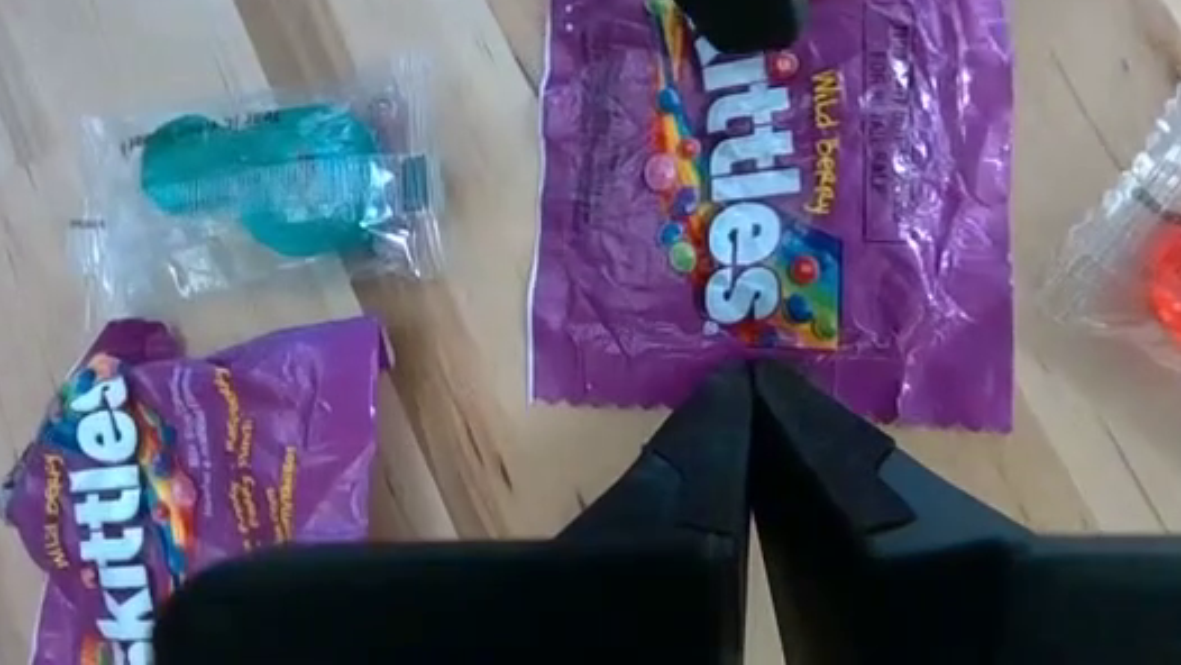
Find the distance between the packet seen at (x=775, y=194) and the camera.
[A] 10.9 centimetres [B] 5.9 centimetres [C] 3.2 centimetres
A
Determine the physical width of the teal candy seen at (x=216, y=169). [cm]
2.2 centimetres.
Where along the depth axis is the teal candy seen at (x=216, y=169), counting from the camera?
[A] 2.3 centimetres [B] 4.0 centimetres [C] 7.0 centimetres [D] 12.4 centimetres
D
